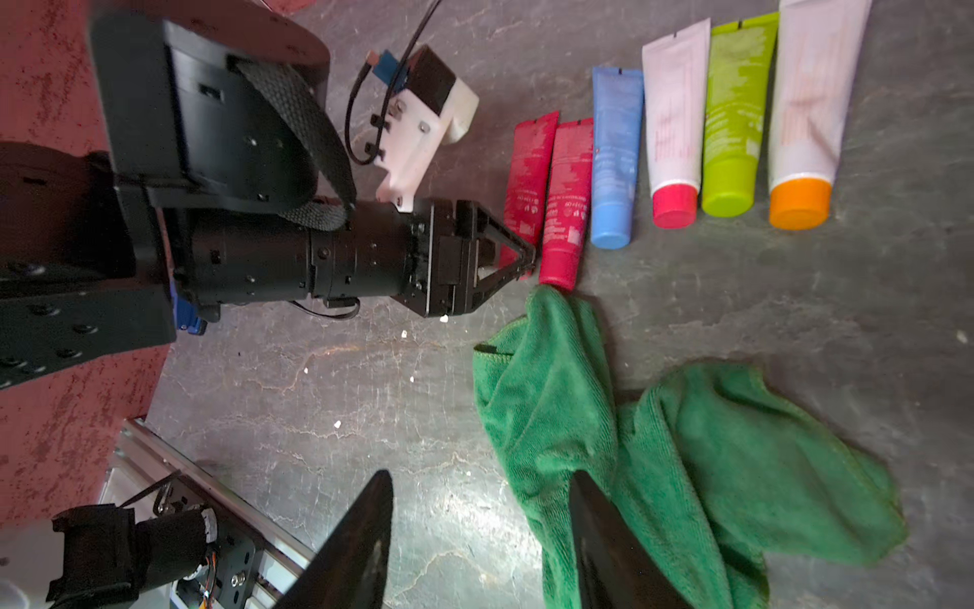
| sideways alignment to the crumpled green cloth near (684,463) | 121 mm to the right |
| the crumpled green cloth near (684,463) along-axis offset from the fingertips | 80 mm |
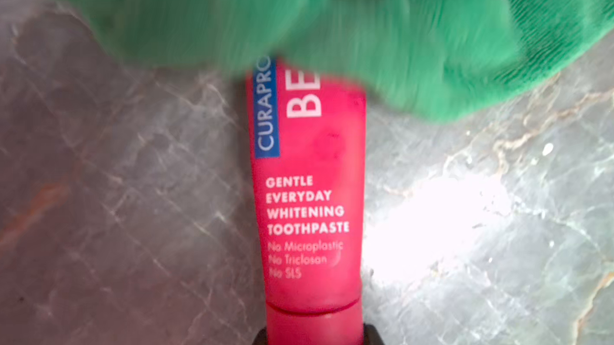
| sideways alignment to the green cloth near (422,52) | 32 mm to the right |
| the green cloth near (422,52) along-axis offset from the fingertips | 32 mm |
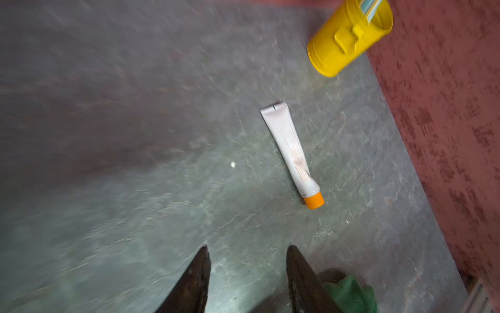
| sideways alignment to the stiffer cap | 102 mm to the right |
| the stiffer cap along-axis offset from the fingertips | 151 mm |
